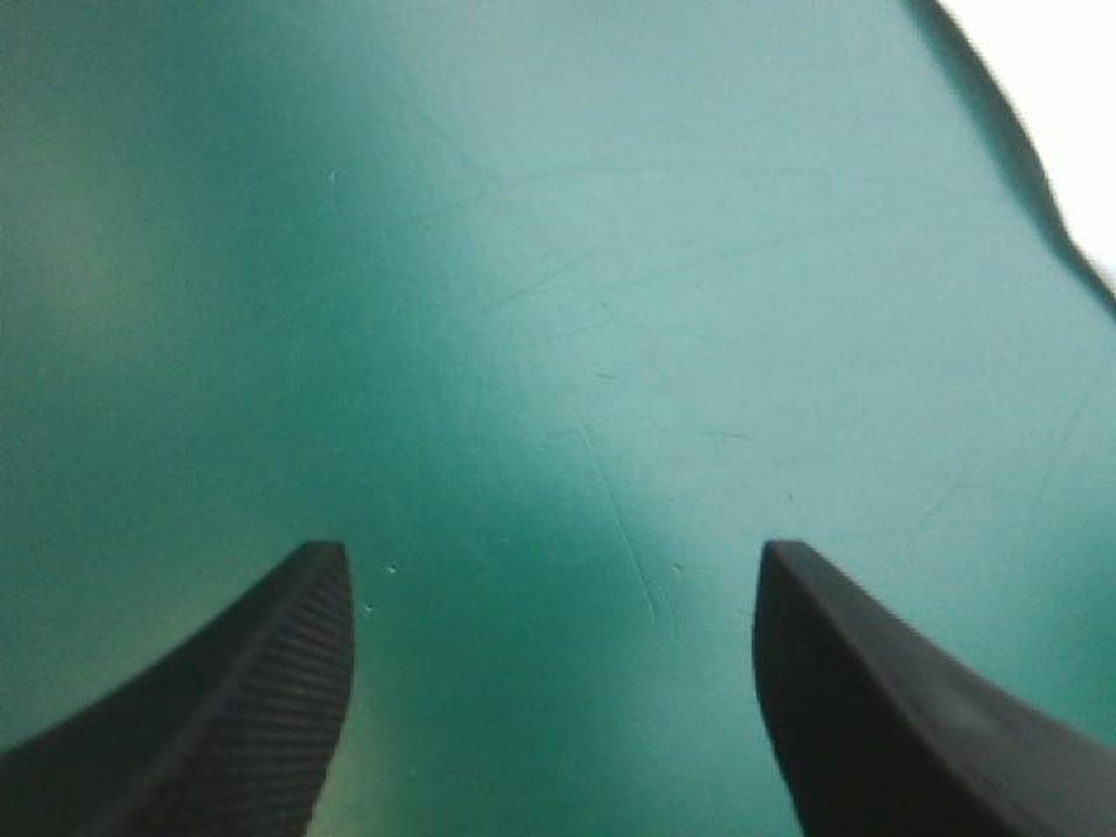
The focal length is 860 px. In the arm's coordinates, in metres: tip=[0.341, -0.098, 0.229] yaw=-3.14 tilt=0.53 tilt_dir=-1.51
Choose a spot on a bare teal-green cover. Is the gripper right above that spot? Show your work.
Bare teal-green cover: at (438, 262)
Spot straight below the gripper: (573, 554)
Error right in the image ≈ -0.042 m
Error up in the image ≈ 0.096 m
Image right, in the arm's axes = (cos(yaw), sin(yaw)) = (cos(-3.14), sin(-3.14)) = (-1.000, -0.002)
Image up, in the arm's axes = (-sin(yaw), cos(yaw)) = (0.002, -1.000)
Move = error right · image right + error up · image up = -0.042 · (-1.000, -0.002) + 0.096 · (0.002, -1.000) = (0.042, -0.096) m
Goal = tip + move = (0.341, -0.098) + (0.042, -0.096) = (0.383, -0.194) m
Length of the move = √(0.042² + (-0.096)²) = 0.105 m
Lined up (within 0.02 m)? 0.105 ≥ 0.02, so no
